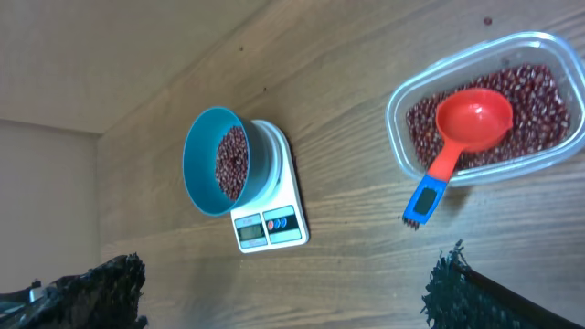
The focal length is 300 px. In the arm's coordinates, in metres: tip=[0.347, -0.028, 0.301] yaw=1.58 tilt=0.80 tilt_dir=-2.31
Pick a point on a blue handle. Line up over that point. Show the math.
Blue handle: at (427, 196)
Going straight down, the gripper lands at: (453, 211)
Error right in the image ≈ -0.008 m
Error up in the image ≈ 0.020 m
Image right, in the arm's axes = (cos(yaw), sin(yaw)) = (cos(1.58), sin(1.58)) = (-0.009, 1.000)
Image up, in the arm's axes = (-sin(yaw), cos(yaw)) = (-1.000, -0.009)
Move = error right · image right + error up · image up = -0.008 · (-0.009, 1.000) + 0.020 · (-1.000, -0.009) = (-0.020, -0.008) m
Goal = tip + move = (0.347, -0.028) + (-0.020, -0.008) = (0.327, -0.036) m
Distance to move = √((-0.020)² + (-0.008)²) = 0.022 m
Lined up to begin with (within 0.02 m)? 0.022 ≥ 0.02, so no
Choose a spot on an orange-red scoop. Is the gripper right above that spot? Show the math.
Orange-red scoop: at (473, 112)
Going straight down, the gripper lands at: (453, 211)
Error right in the image ≈ 0.028 m
Error up in the image ≈ 0.105 m
Image right, in the arm's axes = (cos(yaw), sin(yaw)) = (cos(1.58), sin(1.58)) = (-0.009, 1.000)
Image up, in the arm's axes = (-sin(yaw), cos(yaw)) = (-1.000, -0.009)
Move = error right · image right + error up · image up = 0.028 · (-0.009, 1.000) + 0.105 · (-1.000, -0.009) = (-0.105, 0.027) m
Goal = tip + move = (0.347, -0.028) + (-0.105, 0.027) = (0.242, -0.001) m
Distance to move = √((-0.105)² + 0.027²) = 0.108 m
Lined up (within 0.02 m)? 0.108 ≥ 0.02, so no
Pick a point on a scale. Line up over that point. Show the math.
Scale: at (269, 218)
Going straight down, the gripper lands at: (453, 211)
Error right in the image ≈ -0.270 m
Error up in the image ≈ -0.025 m
Image right, in the arm's axes = (cos(yaw), sin(yaw)) = (cos(1.58), sin(1.58)) = (-0.009, 1.000)
Image up, in the arm's axes = (-sin(yaw), cos(yaw)) = (-1.000, -0.009)
Move = error right · image right + error up · image up = -0.270 · (-0.009, 1.000) + (-0.025) · (-1.000, -0.009) = (0.027, -0.270) m
Goal = tip + move = (0.347, -0.028) + (0.027, -0.270) = (0.374, -0.298) m
Distance to move = √(0.027² + (-0.270)²) = 0.271 m
Lined up to begin with (within 0.02 m)? 0.271 ≥ 0.02, so no
